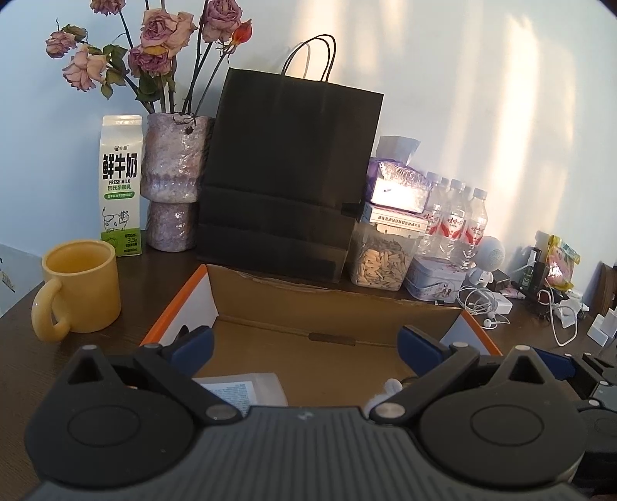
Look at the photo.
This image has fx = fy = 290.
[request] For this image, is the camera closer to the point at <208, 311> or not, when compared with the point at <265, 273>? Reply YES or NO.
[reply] YES
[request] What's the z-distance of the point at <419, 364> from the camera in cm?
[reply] around 11.3 centimetres
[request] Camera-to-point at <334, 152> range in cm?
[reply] around 42.7 centimetres
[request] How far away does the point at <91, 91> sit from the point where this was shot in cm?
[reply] around 43.9 centimetres
